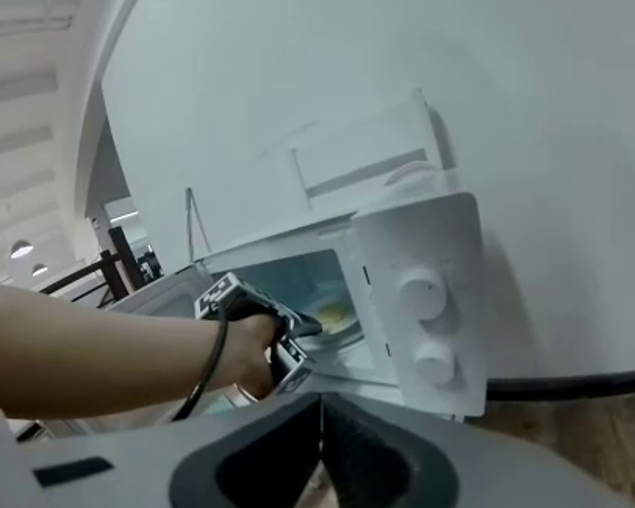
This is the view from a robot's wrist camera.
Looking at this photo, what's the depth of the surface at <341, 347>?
36.4 cm
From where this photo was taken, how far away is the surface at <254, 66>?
57.1 cm
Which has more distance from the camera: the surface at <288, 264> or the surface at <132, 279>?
the surface at <132, 279>
